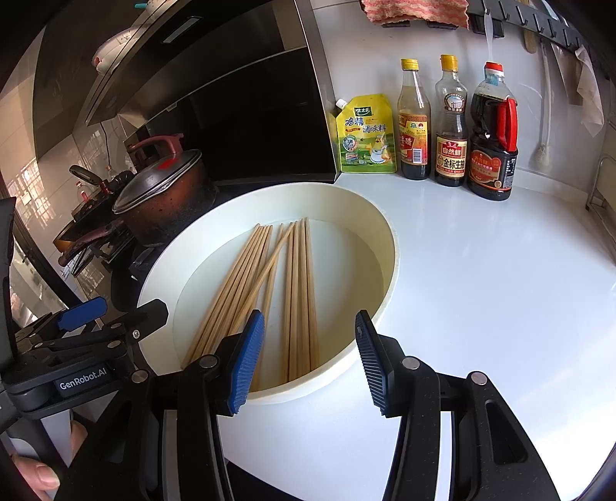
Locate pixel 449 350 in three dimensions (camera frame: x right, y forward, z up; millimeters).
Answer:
(138, 192, -86)

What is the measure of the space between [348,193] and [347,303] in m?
0.134

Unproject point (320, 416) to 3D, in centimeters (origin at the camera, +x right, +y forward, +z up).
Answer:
(1.0, 17.9, -13.6)

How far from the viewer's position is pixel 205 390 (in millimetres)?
62

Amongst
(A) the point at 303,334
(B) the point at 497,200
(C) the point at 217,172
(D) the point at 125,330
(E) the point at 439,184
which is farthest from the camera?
(C) the point at 217,172

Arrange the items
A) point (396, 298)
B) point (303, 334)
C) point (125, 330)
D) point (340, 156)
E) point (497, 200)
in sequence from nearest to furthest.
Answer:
point (125, 330)
point (303, 334)
point (396, 298)
point (497, 200)
point (340, 156)

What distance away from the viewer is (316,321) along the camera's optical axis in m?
0.227

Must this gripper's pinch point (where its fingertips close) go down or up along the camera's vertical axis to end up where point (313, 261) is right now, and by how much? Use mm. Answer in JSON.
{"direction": "up", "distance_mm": 39}

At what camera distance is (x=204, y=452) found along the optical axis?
0.040 meters

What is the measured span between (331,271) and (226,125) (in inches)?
18.59

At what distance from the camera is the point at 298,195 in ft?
1.079

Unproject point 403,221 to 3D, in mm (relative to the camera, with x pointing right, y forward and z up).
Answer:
(146, 345, 65)

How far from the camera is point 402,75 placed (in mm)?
335

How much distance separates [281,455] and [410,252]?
27.9 cm

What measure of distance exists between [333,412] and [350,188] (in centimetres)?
39.4

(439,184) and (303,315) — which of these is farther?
(439,184)

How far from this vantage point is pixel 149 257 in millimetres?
350

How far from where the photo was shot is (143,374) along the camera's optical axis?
0.064 m

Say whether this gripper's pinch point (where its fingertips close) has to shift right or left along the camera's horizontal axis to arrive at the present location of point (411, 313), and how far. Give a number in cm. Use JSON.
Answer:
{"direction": "right", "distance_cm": 10.8}

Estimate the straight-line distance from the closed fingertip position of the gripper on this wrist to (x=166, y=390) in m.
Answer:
0.084

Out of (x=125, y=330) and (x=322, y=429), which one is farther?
(x=322, y=429)

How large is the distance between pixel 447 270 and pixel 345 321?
151 millimetres

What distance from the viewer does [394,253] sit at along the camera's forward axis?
18.8 centimetres

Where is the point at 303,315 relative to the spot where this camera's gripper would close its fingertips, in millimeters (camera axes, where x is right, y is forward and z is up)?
(-7, 100, -15)

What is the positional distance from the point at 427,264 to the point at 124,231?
2.795 feet

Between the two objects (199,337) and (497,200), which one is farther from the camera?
(497,200)

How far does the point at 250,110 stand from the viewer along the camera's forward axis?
17.37 inches
